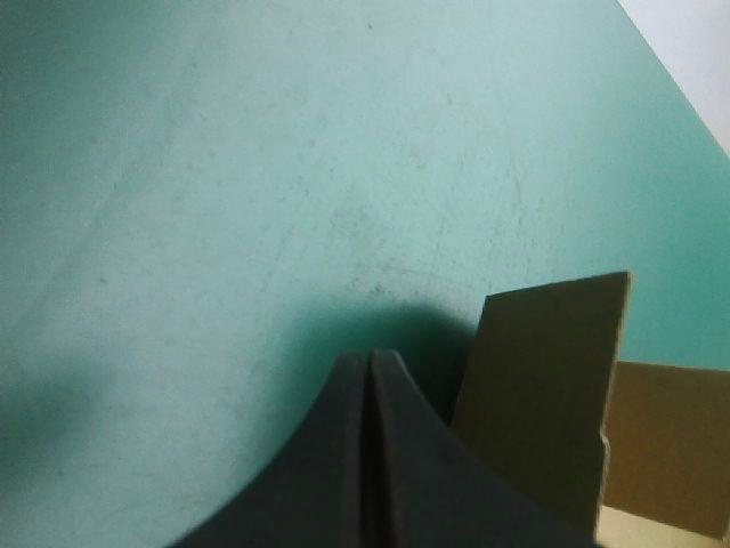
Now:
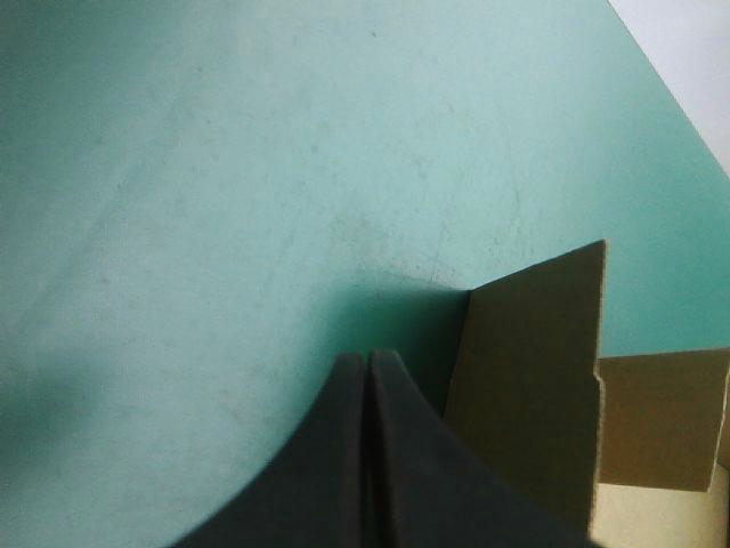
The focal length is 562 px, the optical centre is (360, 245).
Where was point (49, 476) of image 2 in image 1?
[52, 476]
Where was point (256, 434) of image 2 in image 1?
[258, 430]
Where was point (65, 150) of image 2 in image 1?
[60, 149]
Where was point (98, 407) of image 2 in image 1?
[99, 406]
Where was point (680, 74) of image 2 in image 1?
[682, 60]
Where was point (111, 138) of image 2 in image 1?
[106, 137]
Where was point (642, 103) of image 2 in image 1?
[644, 90]
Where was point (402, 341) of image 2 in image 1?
[403, 335]
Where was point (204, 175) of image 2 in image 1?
[201, 172]
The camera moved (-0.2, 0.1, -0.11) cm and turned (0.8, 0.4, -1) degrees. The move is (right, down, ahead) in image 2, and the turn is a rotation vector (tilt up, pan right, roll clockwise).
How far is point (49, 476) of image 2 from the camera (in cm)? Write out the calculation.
Match in image 1: (52, 476)
Lens distortion: small
Corrected for the turn = (52, 476) rotated by (-0.8, -0.4, 1) degrees = (41, 481)
Disparity in x = 41 - 49 = -8 px, too small to triangulate
Estimated depth ≈ 18.3 cm
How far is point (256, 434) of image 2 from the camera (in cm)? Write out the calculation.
Match in image 1: (258, 430)
Lens distortion: small
Corrected for the turn = (258, 430) rotated by (-0.8, -0.4, 1) degrees = (250, 437)
Disparity in x = 250 - 256 = -6 px, too small to triangulate
Estimated depth ≈ 23.0 cm
